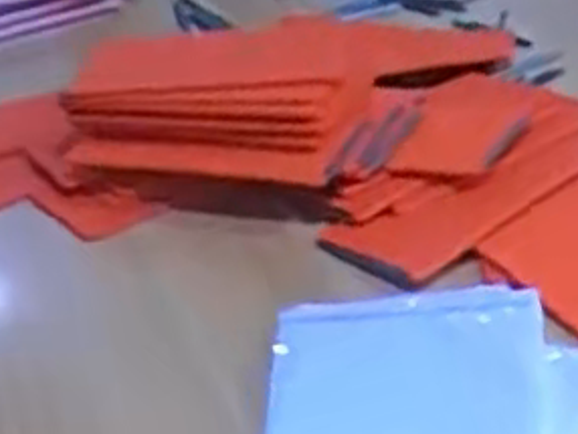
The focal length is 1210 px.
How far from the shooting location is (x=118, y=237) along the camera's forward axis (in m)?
0.796

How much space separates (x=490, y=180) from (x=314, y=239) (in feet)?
0.393

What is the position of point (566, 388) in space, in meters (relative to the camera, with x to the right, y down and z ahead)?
(0.135, 0.083, 0.580)

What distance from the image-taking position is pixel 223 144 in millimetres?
788

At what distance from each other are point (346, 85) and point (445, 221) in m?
0.122

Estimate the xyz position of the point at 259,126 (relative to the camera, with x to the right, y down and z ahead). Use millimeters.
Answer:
(-18, -57, 772)

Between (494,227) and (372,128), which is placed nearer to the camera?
(494,227)

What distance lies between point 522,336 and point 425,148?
8.70 inches

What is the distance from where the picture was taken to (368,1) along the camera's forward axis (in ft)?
3.824

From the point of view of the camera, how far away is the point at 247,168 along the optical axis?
31.04 inches

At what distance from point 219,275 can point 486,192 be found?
177mm

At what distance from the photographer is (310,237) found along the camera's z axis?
76.0 centimetres

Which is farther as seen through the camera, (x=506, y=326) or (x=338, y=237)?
(x=338, y=237)

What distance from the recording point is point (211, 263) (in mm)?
774

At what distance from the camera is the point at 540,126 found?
83.4 cm

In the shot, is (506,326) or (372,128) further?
(372,128)

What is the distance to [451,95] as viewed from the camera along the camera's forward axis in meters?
0.885

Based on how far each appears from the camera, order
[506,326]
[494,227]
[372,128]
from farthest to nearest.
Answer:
1. [372,128]
2. [494,227]
3. [506,326]

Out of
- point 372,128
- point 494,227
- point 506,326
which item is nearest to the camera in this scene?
point 506,326

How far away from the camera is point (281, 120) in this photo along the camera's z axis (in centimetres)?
77.6

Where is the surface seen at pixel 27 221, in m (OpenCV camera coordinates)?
(-0.169, 0.003, 0.789)

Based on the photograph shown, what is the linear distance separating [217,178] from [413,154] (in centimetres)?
13.0

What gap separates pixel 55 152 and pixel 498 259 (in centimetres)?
31.4
